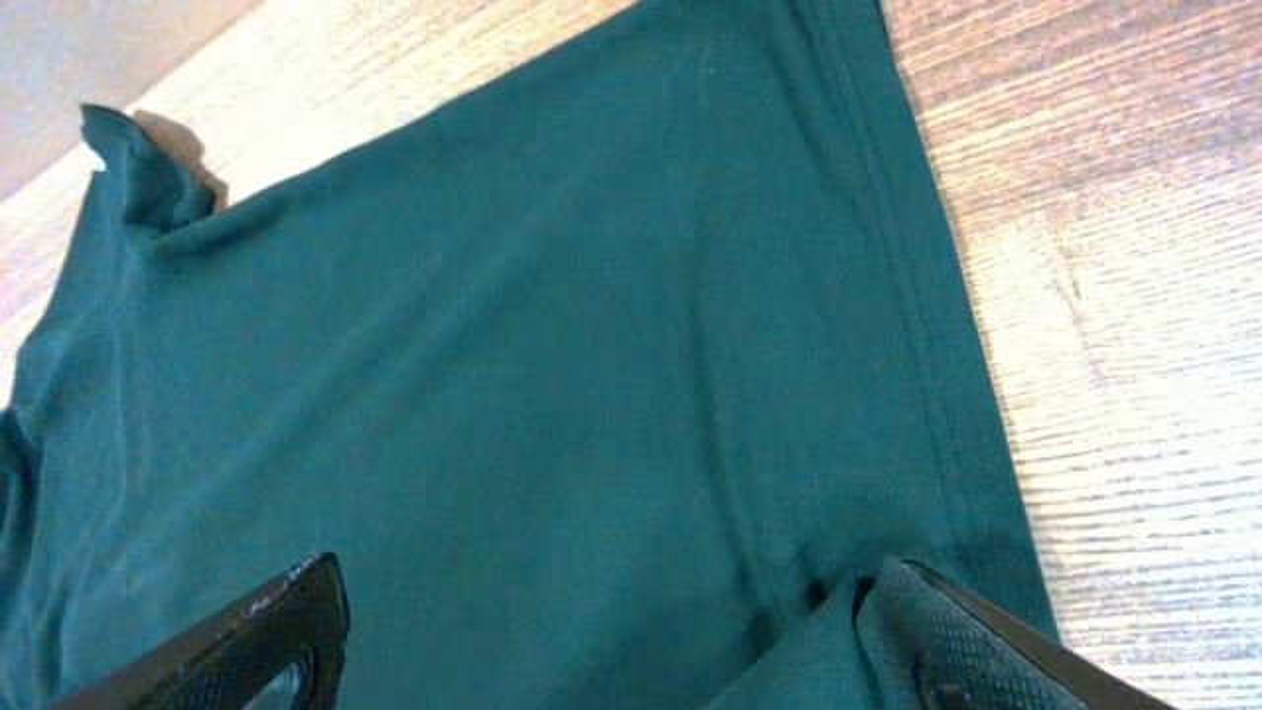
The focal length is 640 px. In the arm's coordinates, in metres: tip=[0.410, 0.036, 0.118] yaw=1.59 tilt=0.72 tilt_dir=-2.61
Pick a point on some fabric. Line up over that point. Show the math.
Fabric: pixel (555, 363)
Going straight down, the gripper lands at: (781, 526)
Gap right in the image ≈ -0.087 m
Gap up in the image ≈ 0.060 m
Image right, in the arm's axes = (cos(yaw), sin(yaw)) = (cos(1.59), sin(1.59)) = (-0.019, 1.000)
Image up, in the arm's axes = (-sin(yaw), cos(yaw)) = (-1.000, -0.019)
Move = gap right × image right + gap up × image up = -0.087 × (-0.019, 1.000) + 0.060 × (-1.000, -0.019) = (-0.058, -0.088) m
Goal = tip + move = (0.410, 0.036) + (-0.058, -0.088) = (0.352, -0.052) m
Length of the move = √((-0.058)² + (-0.088)²) = 0.105 m
Already lined up (within 0.02 m)? 0.105 ≥ 0.02, so no
